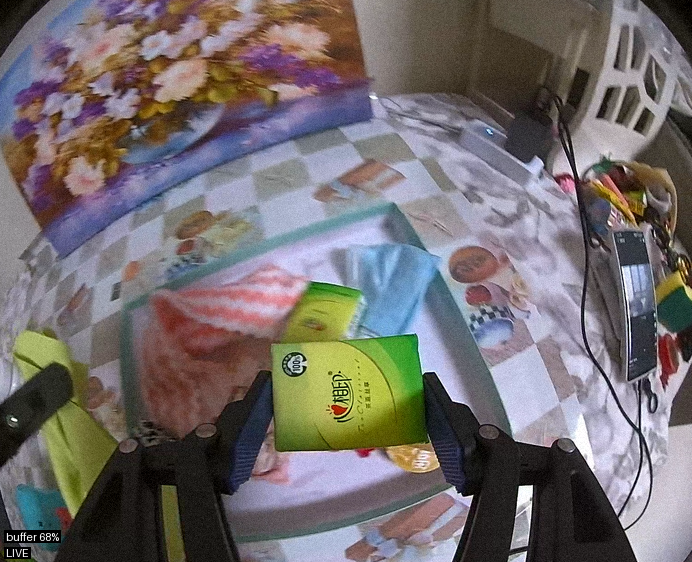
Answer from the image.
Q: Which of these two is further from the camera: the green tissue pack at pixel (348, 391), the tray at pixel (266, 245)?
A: the tray
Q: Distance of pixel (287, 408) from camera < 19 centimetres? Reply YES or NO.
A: YES
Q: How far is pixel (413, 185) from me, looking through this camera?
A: approximately 30.6 centimetres
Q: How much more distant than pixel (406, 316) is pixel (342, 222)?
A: approximately 5.8 centimetres
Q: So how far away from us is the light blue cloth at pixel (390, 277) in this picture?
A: approximately 22.0 centimetres
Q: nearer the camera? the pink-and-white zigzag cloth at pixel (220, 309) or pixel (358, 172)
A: the pink-and-white zigzag cloth at pixel (220, 309)
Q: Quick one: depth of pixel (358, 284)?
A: approximately 22.9 centimetres
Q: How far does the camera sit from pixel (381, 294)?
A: approximately 21.5 centimetres
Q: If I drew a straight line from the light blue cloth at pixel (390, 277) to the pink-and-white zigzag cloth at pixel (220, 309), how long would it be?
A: approximately 13.2 centimetres
